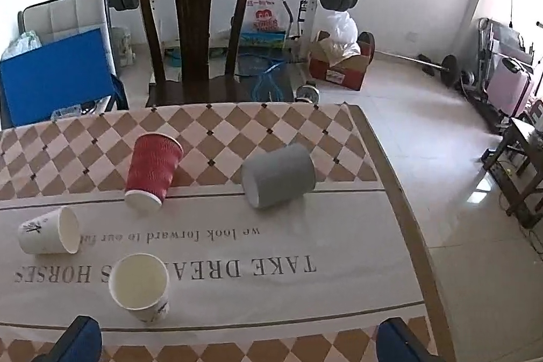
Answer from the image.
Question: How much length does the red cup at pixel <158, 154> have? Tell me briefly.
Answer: 0.131 m or so.

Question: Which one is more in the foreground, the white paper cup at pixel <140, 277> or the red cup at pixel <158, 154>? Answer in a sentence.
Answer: The white paper cup is closer to the camera.

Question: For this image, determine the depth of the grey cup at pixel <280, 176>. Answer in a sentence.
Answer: I'd say 0.506 m.

